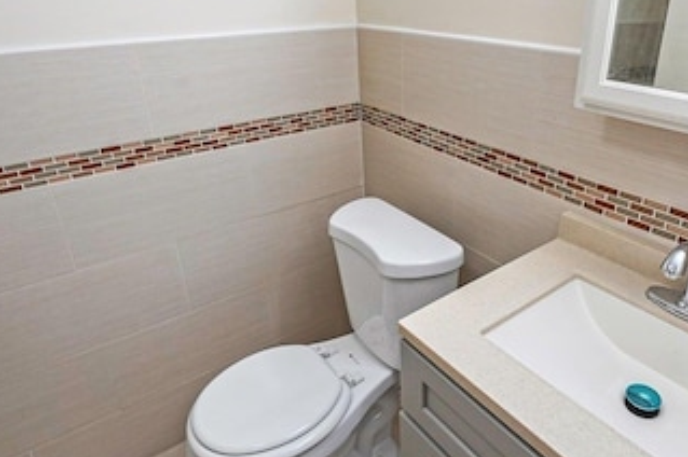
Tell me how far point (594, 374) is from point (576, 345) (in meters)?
0.06

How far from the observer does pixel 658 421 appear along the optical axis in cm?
83

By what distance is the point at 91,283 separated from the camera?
151cm

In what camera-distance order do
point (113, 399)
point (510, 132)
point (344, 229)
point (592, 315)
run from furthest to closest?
point (113, 399) → point (344, 229) → point (510, 132) → point (592, 315)

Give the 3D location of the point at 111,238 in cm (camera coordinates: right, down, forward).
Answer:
(-60, 1, 148)

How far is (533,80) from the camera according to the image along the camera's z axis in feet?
3.51

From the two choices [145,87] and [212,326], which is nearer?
[145,87]

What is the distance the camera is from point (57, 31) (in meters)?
1.24

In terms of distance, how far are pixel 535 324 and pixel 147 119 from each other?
1091 millimetres

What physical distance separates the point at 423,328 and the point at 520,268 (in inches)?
11.5

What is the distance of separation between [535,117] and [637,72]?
0.90 ft

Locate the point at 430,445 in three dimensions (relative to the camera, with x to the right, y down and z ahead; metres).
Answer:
(0.17, 0.40, 0.98)

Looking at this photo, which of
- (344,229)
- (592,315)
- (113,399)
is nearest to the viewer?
(592,315)

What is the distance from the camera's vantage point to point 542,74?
1.05m

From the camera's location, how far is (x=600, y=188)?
1020mm

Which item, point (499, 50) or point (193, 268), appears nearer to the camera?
point (499, 50)

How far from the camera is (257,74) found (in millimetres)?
1480

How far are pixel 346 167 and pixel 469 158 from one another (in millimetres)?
542

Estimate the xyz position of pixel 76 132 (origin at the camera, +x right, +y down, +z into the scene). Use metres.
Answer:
(-0.63, -0.25, 1.34)

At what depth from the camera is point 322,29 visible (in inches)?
59.8

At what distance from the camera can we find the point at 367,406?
147cm

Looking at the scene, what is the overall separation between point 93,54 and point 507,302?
3.67ft

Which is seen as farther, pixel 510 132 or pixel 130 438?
pixel 130 438
